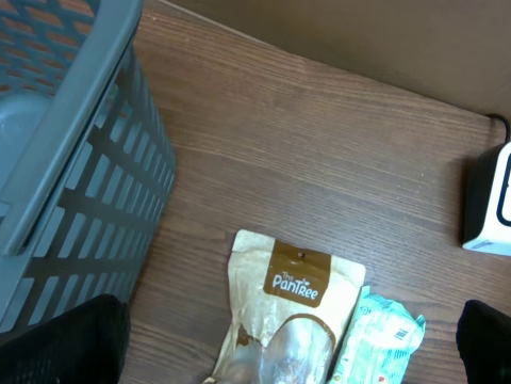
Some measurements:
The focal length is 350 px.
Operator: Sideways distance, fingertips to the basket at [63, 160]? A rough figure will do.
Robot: That's 9 cm to the left.
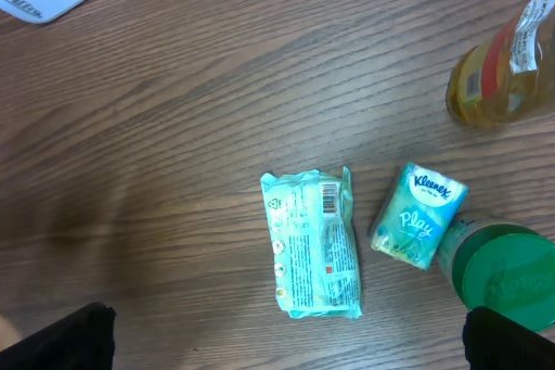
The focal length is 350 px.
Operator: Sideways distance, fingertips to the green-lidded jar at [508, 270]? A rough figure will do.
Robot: That's 13 cm to the right.
